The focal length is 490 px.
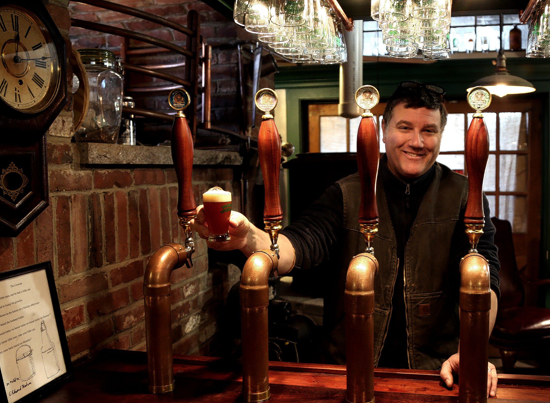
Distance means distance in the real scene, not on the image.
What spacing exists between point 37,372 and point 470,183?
0.97m

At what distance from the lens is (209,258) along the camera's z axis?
2.11 meters

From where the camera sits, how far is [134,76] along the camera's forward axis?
2.82m

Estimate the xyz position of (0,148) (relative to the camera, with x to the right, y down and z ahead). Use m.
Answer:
(-0.55, -0.11, 1.00)

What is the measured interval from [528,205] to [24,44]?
4.34 meters

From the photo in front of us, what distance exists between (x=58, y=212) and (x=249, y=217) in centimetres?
138

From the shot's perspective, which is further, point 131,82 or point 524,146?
point 524,146

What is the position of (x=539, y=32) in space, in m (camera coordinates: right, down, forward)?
(0.67, -0.42, 1.24)

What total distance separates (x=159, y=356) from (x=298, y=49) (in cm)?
92

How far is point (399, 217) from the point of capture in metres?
1.64

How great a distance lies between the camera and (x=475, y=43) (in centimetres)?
428

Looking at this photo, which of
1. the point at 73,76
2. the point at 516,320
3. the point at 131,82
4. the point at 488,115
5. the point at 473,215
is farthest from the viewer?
the point at 488,115

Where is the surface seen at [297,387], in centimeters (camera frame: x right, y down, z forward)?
(5, 39, 103)

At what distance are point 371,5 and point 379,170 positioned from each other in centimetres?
65

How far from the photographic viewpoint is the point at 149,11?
9.16 ft

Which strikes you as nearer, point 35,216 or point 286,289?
point 35,216

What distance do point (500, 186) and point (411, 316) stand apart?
331 cm

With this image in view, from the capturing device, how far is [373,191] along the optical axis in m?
0.97

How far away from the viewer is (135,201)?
5.03 ft

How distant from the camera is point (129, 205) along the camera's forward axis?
150 centimetres

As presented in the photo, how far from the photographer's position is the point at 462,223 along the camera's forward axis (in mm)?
1606

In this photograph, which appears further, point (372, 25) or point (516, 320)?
point (372, 25)

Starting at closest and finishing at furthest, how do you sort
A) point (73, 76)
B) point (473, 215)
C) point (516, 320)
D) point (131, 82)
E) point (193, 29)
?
point (473, 215) → point (73, 76) → point (193, 29) → point (131, 82) → point (516, 320)
